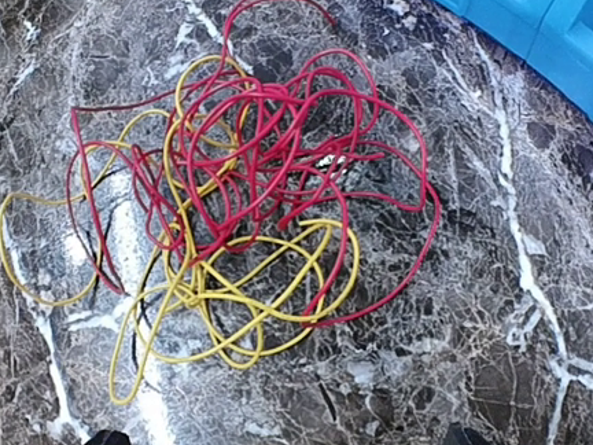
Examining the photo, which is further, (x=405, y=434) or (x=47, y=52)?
(x=47, y=52)

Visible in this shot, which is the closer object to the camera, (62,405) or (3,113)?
(62,405)

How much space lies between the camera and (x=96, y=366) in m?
0.207

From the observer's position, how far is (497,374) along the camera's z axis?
18.2 centimetres

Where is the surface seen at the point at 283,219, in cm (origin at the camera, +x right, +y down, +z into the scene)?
(-0.6, -0.2, 21.6)

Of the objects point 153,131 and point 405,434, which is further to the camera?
point 153,131

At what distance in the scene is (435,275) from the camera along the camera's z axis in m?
0.200

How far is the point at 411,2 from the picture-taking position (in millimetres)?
252

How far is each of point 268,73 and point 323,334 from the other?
14.1cm

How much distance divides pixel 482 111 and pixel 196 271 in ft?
0.528

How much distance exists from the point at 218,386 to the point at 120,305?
6.4cm

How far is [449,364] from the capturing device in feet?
0.611

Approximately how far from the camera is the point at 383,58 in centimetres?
24.1

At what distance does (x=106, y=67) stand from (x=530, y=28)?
0.242 m

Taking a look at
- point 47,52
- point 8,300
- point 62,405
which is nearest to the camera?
point 62,405

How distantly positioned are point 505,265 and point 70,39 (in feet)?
1.000

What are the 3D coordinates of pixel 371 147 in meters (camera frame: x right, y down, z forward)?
(0.036, -0.036, 0.224)

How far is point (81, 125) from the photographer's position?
256 millimetres

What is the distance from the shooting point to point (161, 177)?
0.233m

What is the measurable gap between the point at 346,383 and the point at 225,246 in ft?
0.268

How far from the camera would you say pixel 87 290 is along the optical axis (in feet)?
0.720

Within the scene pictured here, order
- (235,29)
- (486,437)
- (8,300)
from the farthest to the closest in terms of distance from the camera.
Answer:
(235,29)
(8,300)
(486,437)

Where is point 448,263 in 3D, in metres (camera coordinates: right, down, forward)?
(0.067, 0.018, 0.201)
